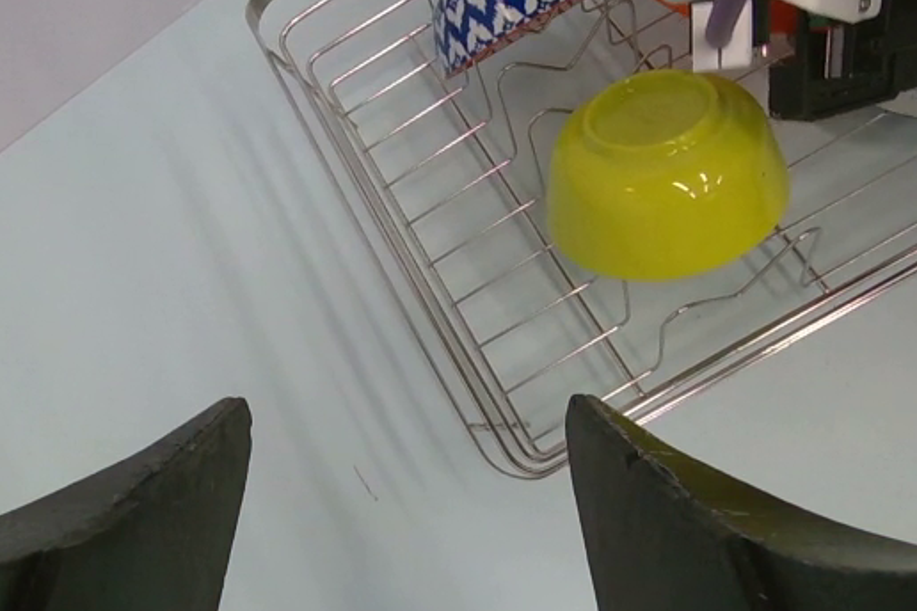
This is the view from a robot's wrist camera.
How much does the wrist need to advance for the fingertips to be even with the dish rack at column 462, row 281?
20.8 cm
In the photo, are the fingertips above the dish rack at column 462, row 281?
no
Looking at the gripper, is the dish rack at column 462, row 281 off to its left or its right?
right
